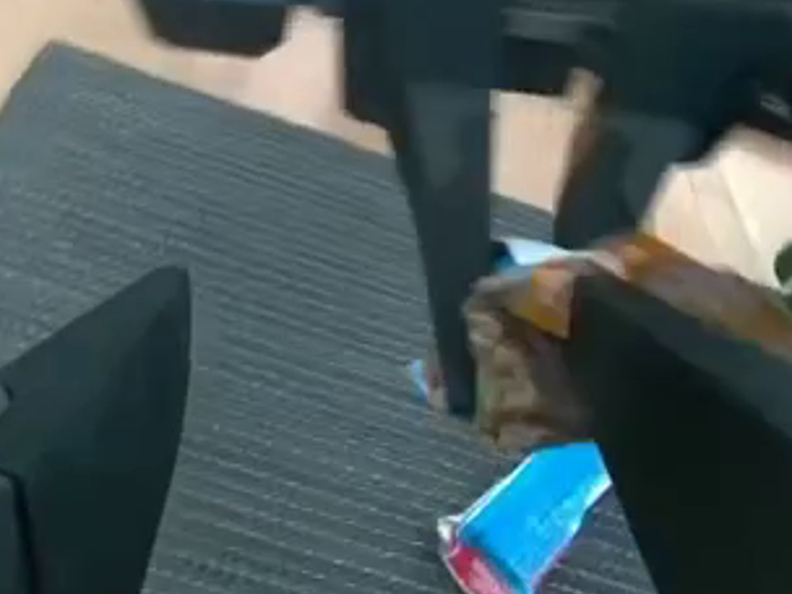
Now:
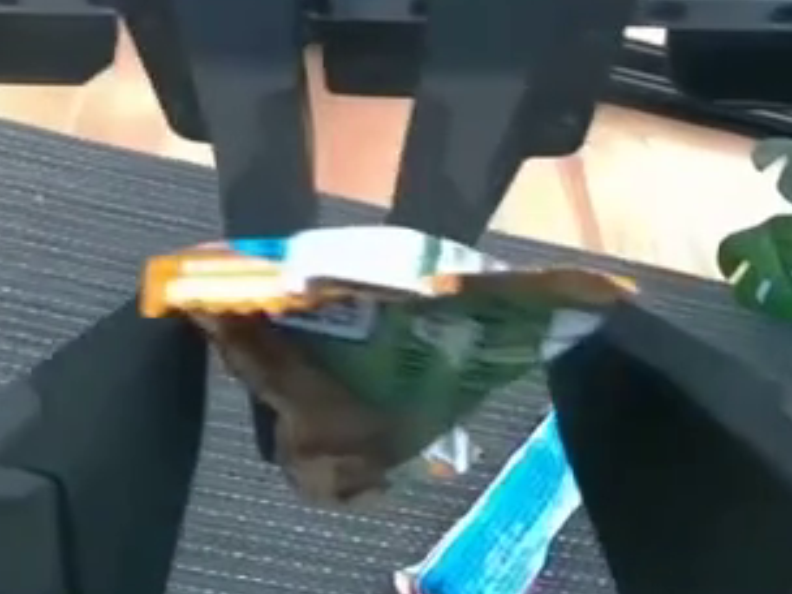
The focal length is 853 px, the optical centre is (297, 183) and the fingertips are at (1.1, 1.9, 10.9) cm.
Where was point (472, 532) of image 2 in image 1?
[512, 494]
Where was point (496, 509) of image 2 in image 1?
[535, 477]
